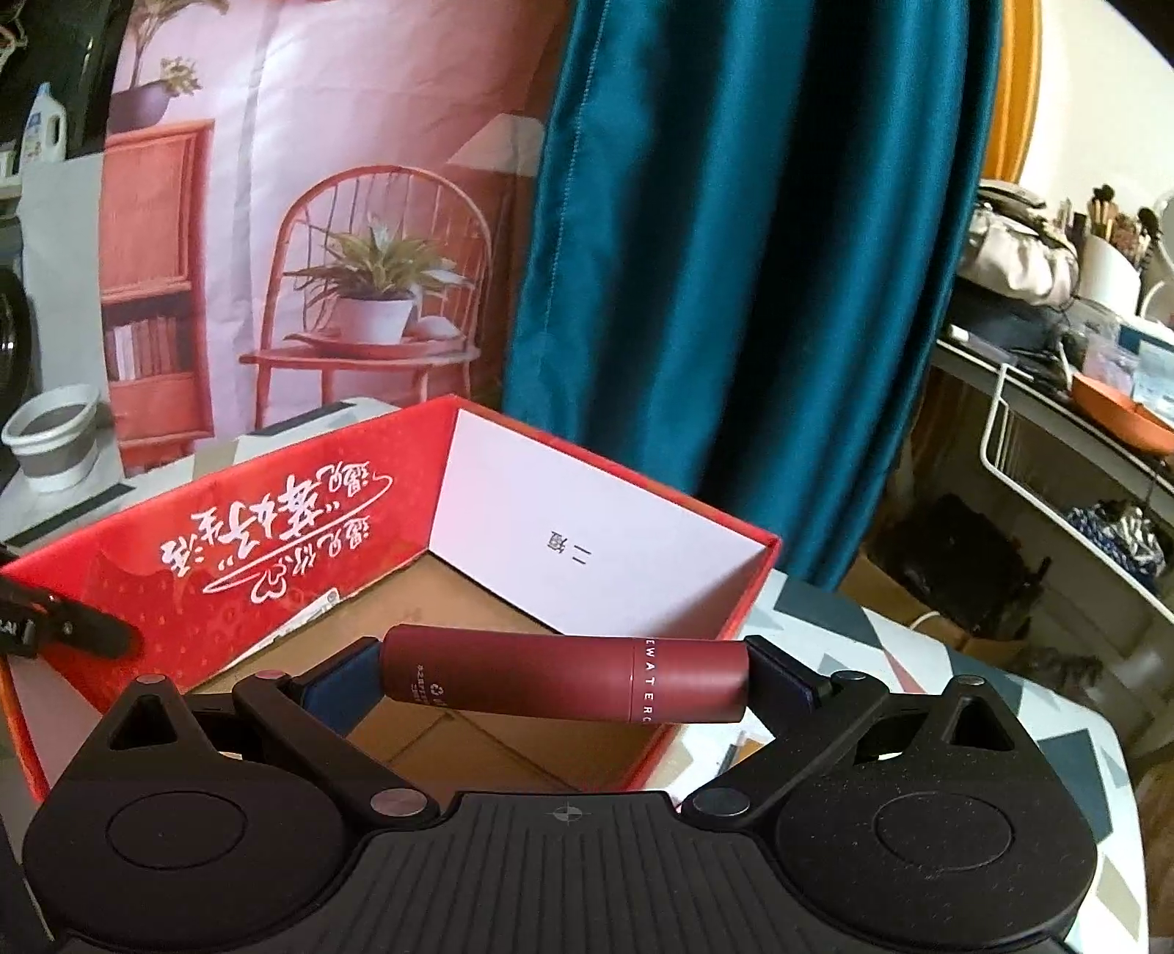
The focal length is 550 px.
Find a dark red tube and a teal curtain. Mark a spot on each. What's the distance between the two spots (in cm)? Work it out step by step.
Dark red tube: at (514, 668), depth ~ 12.2 cm
Teal curtain: at (734, 294), depth ~ 43.5 cm
Difference across the image ~ 27.8 cm
Depth difference = 43.5 - 12.2 = 31.3 cm
Straight-line distance = sqrt(difference across the image**2 + depth difference**2) = sqrt(27.8**2 + 31.3**2) = 41.9 cm
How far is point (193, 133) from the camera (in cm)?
59.8
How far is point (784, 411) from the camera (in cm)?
49.6
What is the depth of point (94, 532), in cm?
17.1
